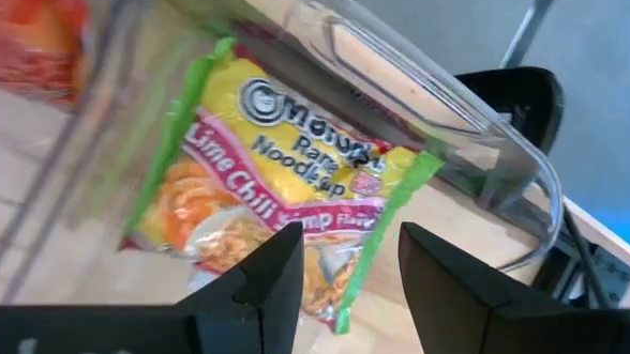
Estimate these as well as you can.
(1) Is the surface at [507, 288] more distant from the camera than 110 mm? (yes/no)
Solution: No.
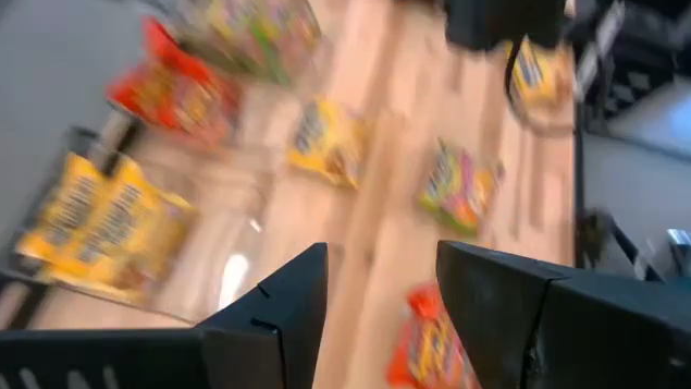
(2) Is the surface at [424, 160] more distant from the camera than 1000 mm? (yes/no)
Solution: No.
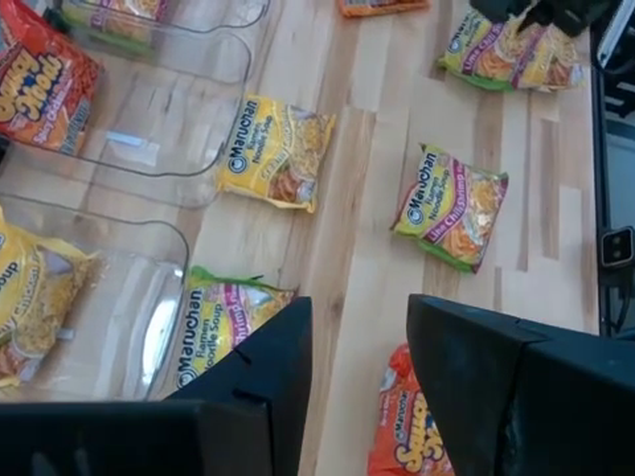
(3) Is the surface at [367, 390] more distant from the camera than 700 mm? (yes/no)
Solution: No.
